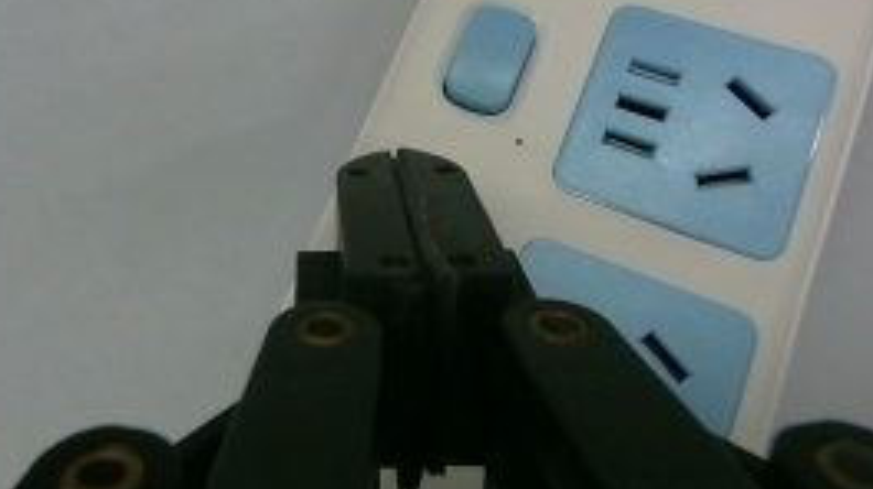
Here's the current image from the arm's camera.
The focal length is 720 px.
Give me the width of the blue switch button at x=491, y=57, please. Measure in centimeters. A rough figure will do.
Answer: approx. 1cm
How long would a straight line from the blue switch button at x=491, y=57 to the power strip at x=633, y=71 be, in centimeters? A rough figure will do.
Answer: approx. 2cm
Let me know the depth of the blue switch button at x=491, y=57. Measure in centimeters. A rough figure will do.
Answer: approx. 12cm
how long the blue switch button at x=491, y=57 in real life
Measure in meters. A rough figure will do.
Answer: approx. 0.02m
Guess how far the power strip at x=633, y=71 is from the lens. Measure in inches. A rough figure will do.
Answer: approx. 4in
